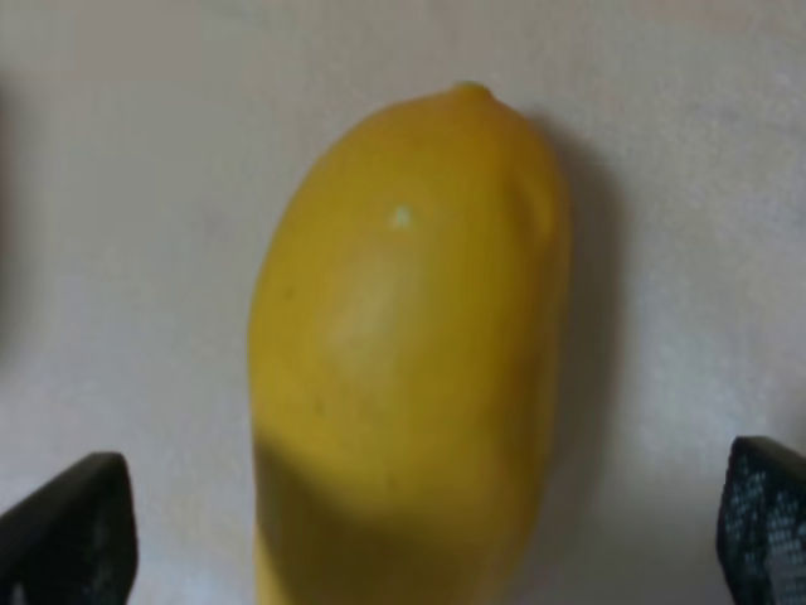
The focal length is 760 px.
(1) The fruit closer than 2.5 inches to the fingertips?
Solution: Yes.
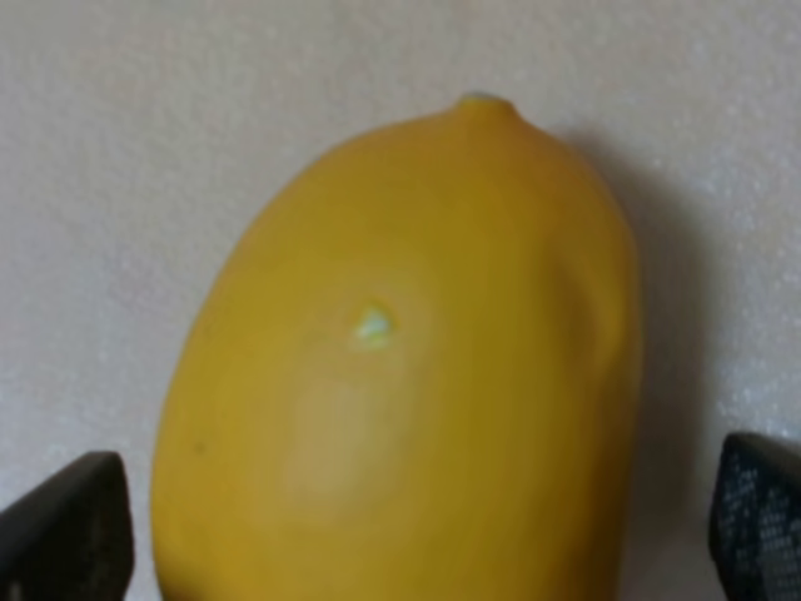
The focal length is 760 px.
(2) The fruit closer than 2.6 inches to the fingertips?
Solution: Yes.
